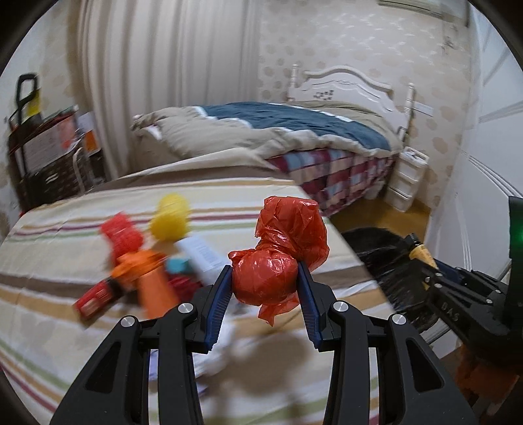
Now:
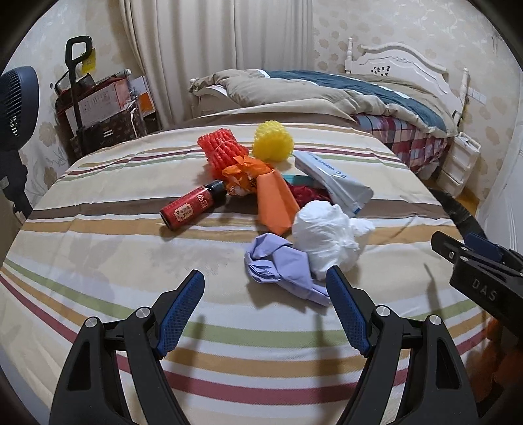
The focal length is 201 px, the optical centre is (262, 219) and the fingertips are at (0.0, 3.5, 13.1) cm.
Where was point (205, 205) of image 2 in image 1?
[107, 298]
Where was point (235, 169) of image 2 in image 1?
[121, 269]
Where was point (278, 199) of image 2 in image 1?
[157, 297]
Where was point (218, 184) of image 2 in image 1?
[113, 280]
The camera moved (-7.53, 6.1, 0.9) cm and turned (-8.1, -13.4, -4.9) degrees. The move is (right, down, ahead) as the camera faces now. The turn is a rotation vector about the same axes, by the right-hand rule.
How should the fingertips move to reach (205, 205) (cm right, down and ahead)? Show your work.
Same point in image 1: (107, 298)
Lens distortion: too large to triangulate
Depth ≈ 19.1 cm
Right of the camera ≈ -5.6 cm
Down from the camera ≈ -1.4 cm
Offset = (right, down, depth) - fingertips = (-5.6, -1.4, 19.1) - (0.0, 3.5, 13.1) = (-5.6, -4.9, 6.0) cm
Is that point where the fingertips would close? no
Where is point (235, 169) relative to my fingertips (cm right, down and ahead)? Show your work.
Same point in image 1: (121, 269)
Lens distortion: too large to triangulate
Depth ≈ 18.2 cm
Right of the camera ≈ -2.6 cm
Down from the camera ≈ -4.7 cm
Offset = (right, down, depth) - fingertips = (-2.6, -4.7, 18.2) - (0.0, 3.5, 13.1) = (-2.6, -8.2, 5.1) cm
Is that point where the fingertips would close? no
